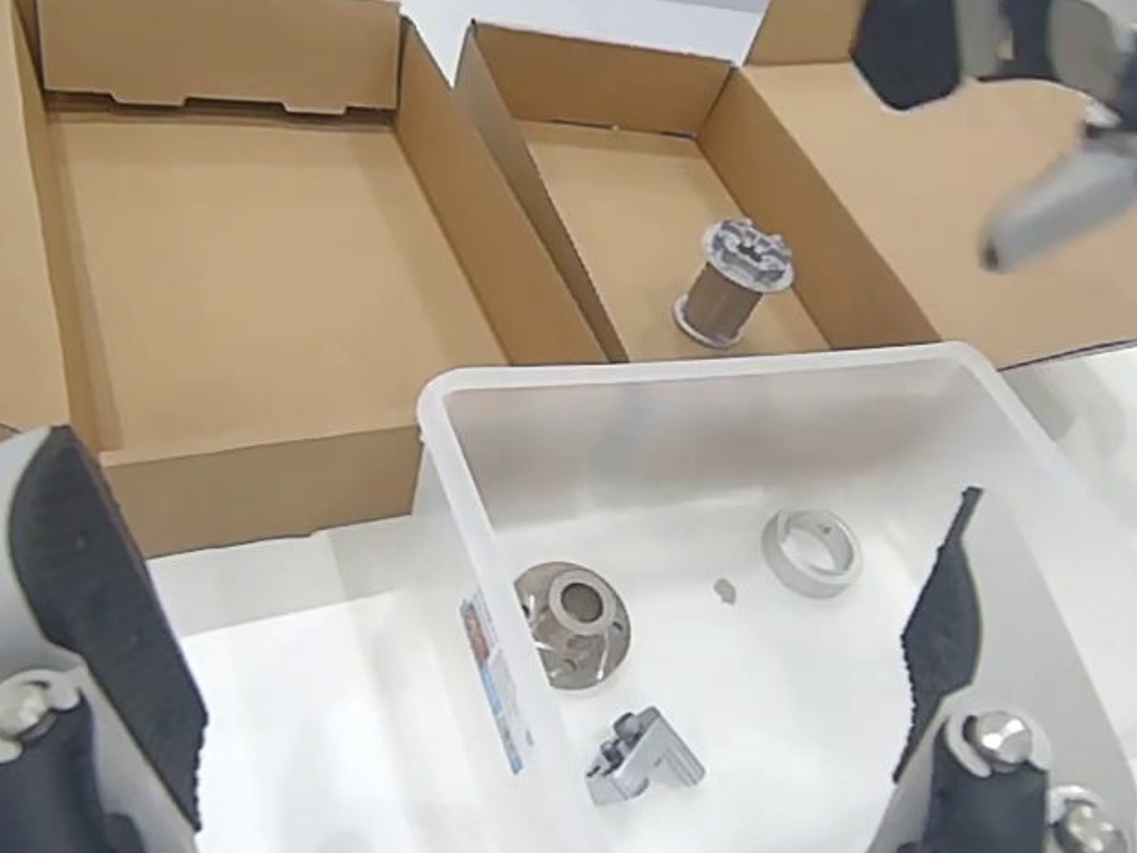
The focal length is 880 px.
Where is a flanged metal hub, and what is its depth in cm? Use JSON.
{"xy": [578, 622], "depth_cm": 37.4}
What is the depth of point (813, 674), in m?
0.41
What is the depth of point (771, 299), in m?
0.57
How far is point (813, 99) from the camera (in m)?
0.61
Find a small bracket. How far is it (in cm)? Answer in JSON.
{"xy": [644, 754], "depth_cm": 34.8}
